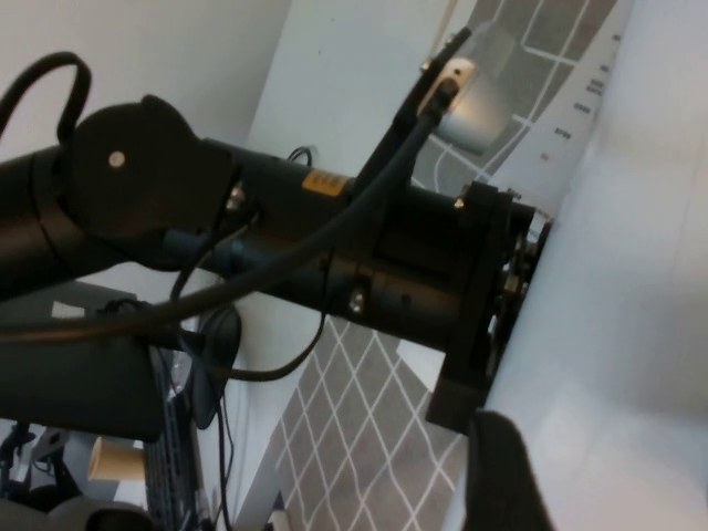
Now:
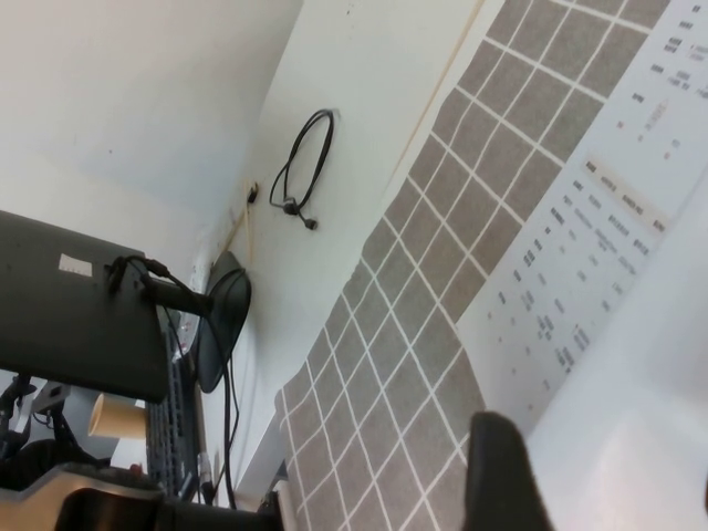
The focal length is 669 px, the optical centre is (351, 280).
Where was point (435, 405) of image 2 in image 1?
[419, 427]
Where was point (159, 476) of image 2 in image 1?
[159, 515]
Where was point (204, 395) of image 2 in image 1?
[199, 432]
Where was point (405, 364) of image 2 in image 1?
[389, 387]
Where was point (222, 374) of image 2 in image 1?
[216, 411]
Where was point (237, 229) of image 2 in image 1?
hidden
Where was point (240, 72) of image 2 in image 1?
[222, 114]
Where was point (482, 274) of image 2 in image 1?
hidden
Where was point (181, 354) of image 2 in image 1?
[176, 393]
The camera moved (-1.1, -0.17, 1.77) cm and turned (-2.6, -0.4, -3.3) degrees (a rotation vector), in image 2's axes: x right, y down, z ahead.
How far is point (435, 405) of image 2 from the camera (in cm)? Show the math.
Same point in image 1: (419, 427)
Lens distortion: small
Corrected for the turn = (419, 427) rotated by (2.6, 0.4, 3.3) degrees = (415, 399)
Disparity in x = 415 - 435 = -20 px
Pixels from centre = 415 - 351 = 64 px
Depth = (focal length * move right - pixels from centre * move ahead) / disparity = (669 * (-1.1) - 64 * 1.77) / (-20) = (-735.9 - 113.28) / (-20) = -849.18 / (-20) = 42.5 cm
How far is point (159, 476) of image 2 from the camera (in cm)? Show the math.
Same point in image 1: (159, 515)
Lens distortion: small
Corrected for the turn = (159, 515) rotated by (2.6, 0.4, 3.3) degrees = (155, 470)
Disparity in y = 470 - 476 = -6 px, too small to triangulate
Depth ≈ 91.7 cm
